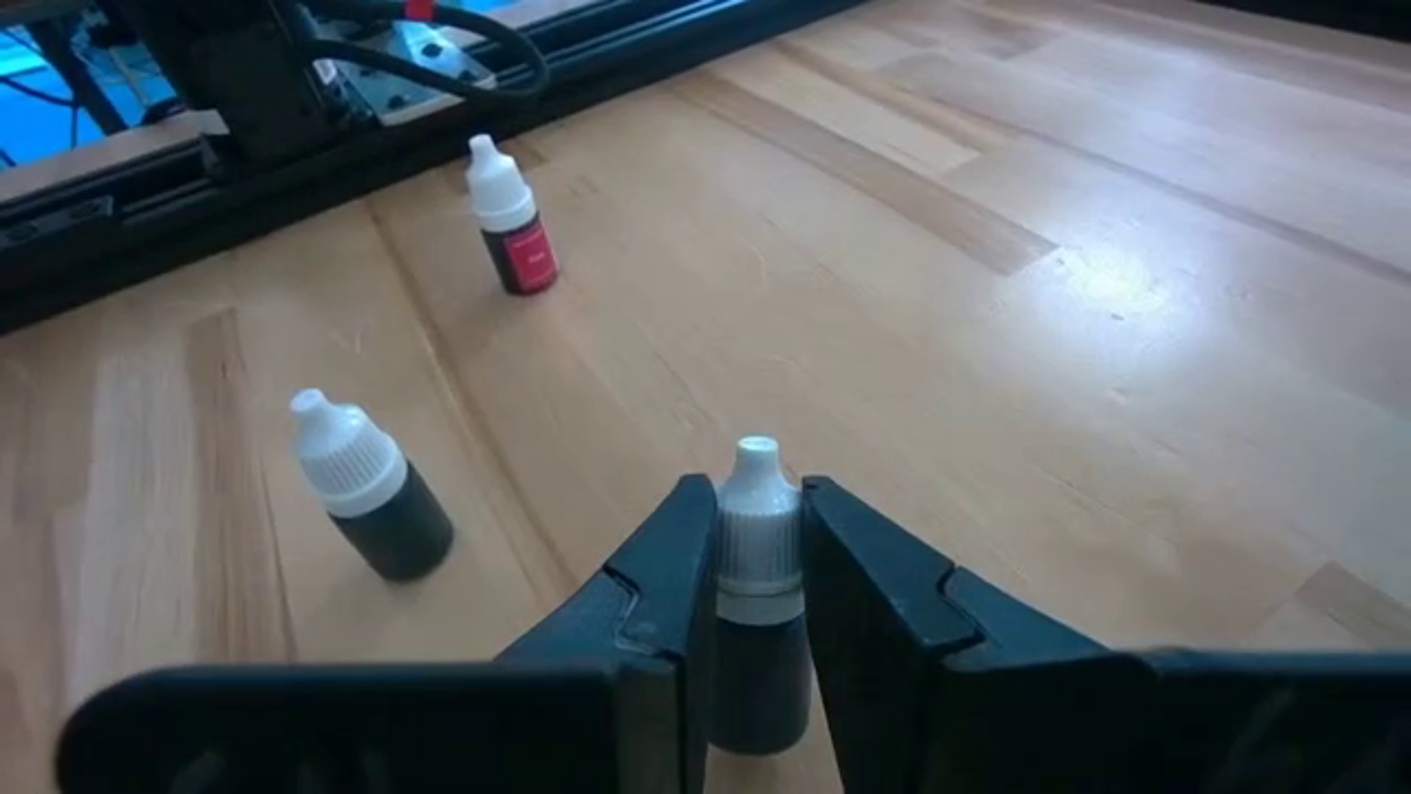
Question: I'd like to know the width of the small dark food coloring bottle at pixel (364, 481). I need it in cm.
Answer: The true width of the small dark food coloring bottle at pixel (364, 481) is 1.8 centimetres.

